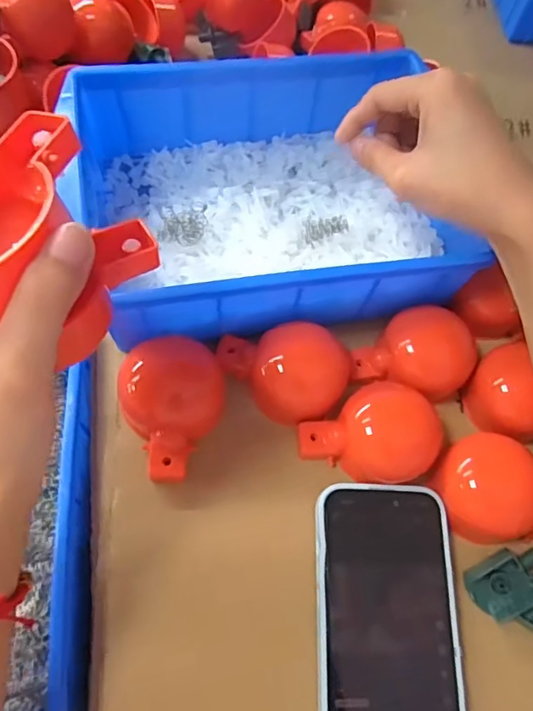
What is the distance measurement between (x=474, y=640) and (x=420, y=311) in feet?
0.635

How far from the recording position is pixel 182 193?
0.372m

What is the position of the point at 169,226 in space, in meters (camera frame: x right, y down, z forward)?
(-0.064, -0.085, 0.343)

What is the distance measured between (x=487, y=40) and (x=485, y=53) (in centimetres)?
2.4

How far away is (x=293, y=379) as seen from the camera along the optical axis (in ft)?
1.058

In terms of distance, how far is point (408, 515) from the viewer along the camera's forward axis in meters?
0.302

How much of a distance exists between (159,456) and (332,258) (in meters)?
0.165

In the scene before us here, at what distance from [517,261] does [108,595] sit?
0.278 m

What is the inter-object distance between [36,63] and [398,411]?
0.411m

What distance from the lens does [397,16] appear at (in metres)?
0.636

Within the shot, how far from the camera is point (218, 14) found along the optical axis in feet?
1.752

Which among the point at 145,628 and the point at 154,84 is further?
the point at 154,84

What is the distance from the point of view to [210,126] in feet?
1.270

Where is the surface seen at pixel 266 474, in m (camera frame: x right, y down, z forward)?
(0.000, 0.071, 0.316)

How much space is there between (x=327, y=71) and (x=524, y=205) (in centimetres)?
18.4

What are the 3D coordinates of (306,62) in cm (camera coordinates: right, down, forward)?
(2.8, -20.3, 36.1)

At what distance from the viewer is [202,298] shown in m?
0.301

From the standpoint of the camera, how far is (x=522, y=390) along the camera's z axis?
0.325 meters

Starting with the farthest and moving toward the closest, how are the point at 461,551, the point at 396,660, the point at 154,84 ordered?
the point at 154,84 → the point at 461,551 → the point at 396,660

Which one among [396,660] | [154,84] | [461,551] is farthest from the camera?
[154,84]

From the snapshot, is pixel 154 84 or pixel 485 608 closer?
pixel 485 608

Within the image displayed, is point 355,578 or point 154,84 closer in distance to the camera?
point 355,578

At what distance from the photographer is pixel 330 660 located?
27.2 cm
